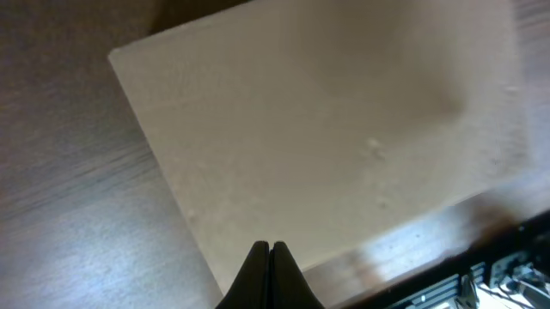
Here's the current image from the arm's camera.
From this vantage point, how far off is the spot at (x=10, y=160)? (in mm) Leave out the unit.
216
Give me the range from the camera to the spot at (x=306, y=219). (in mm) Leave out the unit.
150
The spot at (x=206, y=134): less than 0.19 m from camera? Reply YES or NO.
YES.
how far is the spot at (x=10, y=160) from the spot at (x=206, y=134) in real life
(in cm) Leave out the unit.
19.1
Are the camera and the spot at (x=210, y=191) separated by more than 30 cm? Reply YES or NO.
NO.
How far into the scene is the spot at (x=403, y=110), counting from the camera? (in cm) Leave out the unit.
14.6
